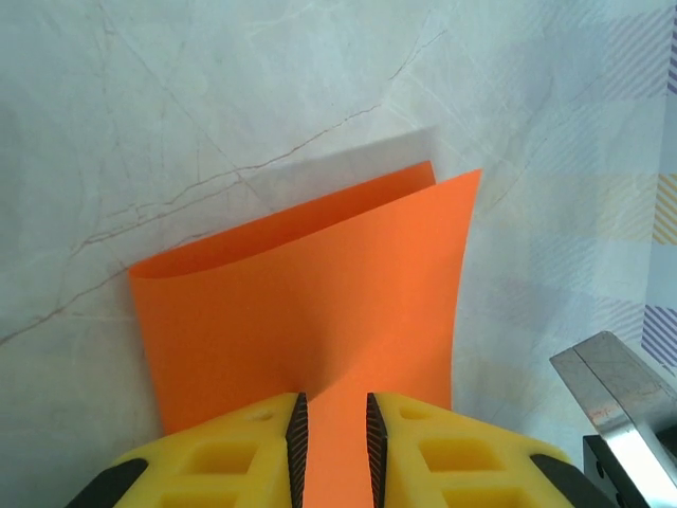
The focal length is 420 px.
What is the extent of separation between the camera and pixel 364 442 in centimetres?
11.3

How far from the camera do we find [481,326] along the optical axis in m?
0.17

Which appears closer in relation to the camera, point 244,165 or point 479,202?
point 244,165

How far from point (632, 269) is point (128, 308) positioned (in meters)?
0.45

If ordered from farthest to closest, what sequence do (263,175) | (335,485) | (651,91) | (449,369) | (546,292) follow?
(651,91)
(546,292)
(449,369)
(335,485)
(263,175)

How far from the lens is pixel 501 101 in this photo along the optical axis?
152mm

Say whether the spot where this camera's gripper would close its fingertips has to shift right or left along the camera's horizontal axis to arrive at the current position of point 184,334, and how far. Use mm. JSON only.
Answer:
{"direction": "left", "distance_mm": 27}

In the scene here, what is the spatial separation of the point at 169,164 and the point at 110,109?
0.46 inches

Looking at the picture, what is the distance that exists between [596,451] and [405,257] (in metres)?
0.14

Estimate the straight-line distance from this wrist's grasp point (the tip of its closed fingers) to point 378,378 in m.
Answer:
0.02

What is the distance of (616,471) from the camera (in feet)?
0.53

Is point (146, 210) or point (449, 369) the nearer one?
point (146, 210)

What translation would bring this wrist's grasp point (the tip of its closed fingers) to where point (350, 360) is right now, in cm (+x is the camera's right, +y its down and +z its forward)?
(0.4, -0.9, 1.2)

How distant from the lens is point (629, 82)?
11.29 inches

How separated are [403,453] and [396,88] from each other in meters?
0.09

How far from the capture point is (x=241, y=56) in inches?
2.98

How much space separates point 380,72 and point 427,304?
67 mm

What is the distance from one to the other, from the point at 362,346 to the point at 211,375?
0.04 metres

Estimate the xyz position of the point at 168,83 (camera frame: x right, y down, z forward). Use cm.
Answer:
(-2.7, -2.8, 6.7)

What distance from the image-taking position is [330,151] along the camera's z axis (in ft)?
0.31

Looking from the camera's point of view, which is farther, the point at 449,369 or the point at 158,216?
the point at 449,369

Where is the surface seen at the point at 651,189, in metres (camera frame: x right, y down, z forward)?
(0.313, -0.064, 0.404)

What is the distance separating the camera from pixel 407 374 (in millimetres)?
124

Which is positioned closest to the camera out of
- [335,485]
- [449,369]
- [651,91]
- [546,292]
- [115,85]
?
[115,85]

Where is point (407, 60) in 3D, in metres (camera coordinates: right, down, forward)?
(0.020, -0.052, 0.110)

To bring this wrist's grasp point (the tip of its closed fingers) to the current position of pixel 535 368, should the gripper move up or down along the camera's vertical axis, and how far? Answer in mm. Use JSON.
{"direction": "down", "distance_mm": 25}

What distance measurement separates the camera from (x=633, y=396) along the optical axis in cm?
11.8
